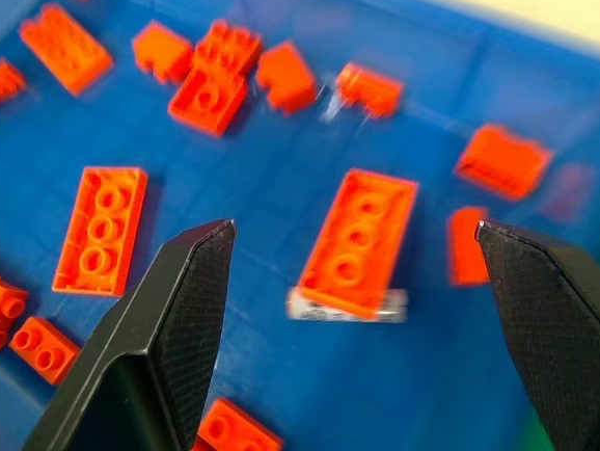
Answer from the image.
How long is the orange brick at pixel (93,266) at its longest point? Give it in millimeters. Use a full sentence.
The span of the orange brick at pixel (93,266) along its longest direction is 63 mm.

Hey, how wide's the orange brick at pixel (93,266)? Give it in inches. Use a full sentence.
For the orange brick at pixel (93,266), the width is 1.3 in.

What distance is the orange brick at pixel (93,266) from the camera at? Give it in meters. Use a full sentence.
The orange brick at pixel (93,266) has a depth from the camera of 0.198 m.

